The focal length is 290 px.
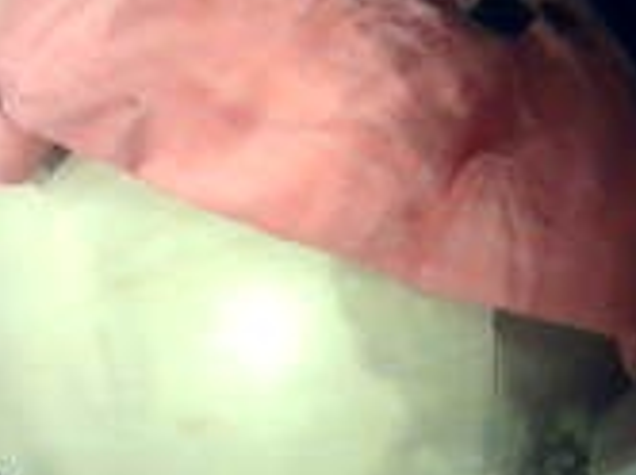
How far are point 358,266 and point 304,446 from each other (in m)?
0.059

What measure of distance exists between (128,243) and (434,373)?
0.106 metres

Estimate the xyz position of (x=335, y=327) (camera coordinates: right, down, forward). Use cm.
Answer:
(0.6, 2.4, 8.0)

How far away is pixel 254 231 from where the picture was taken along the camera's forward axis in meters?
0.082

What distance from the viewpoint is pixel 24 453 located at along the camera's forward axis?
0.328 ft

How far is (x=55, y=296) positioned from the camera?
92mm

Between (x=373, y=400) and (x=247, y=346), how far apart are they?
41mm

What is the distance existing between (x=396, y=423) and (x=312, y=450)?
2.8 centimetres

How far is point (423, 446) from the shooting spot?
76mm

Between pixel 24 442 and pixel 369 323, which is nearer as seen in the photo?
pixel 369 323

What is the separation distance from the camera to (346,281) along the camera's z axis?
0.261 ft

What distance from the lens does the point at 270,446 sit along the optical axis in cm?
8.1

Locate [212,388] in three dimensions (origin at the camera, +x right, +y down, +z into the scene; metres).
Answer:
(-0.033, 0.051, 0.083)

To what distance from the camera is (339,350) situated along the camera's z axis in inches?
3.13

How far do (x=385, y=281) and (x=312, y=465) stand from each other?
64 mm

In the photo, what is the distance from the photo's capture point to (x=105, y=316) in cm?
8.8

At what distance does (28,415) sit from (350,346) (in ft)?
0.707

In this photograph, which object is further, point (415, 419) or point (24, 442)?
point (24, 442)

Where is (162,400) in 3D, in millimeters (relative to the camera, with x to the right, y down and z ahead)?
(-55, 61, 85)

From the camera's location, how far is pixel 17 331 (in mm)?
97
